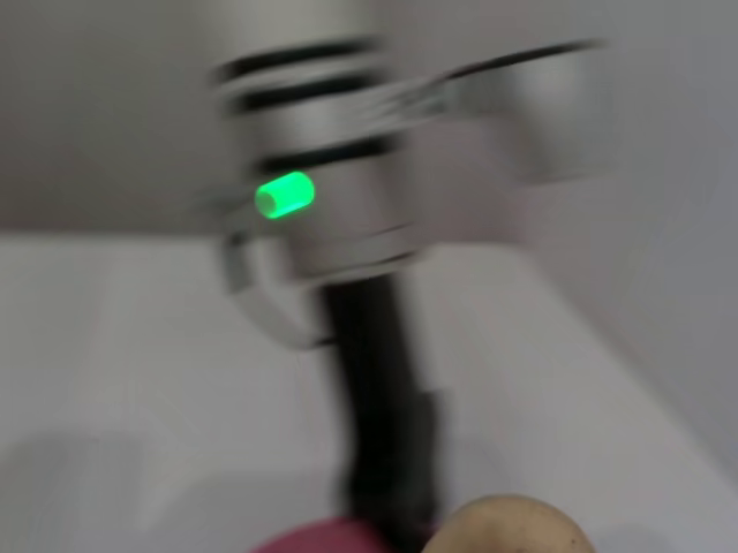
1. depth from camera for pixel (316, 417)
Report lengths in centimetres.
48.3 cm
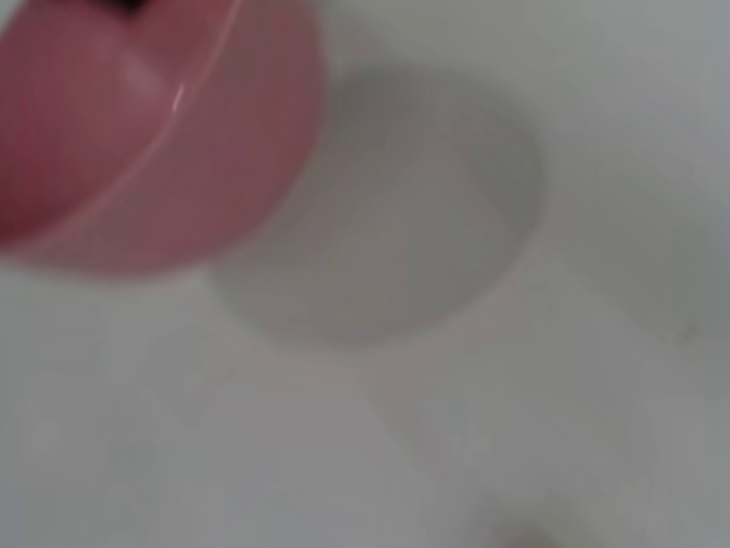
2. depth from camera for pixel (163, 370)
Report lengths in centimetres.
36.7 cm
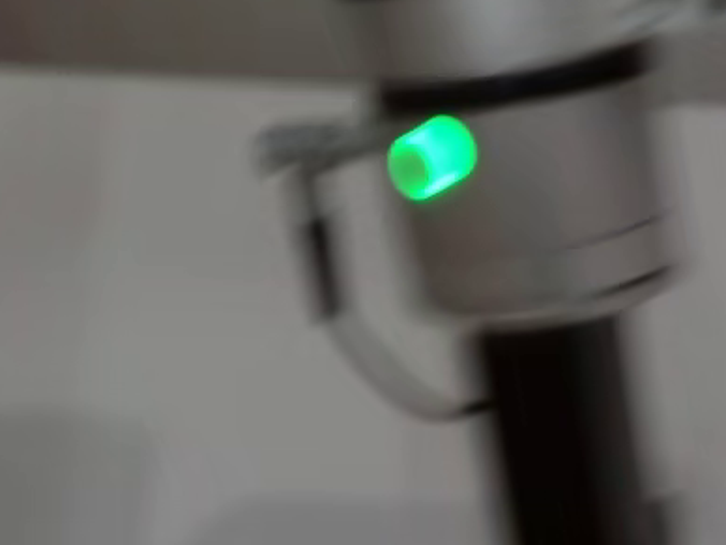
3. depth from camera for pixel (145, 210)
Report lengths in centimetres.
54.5 cm
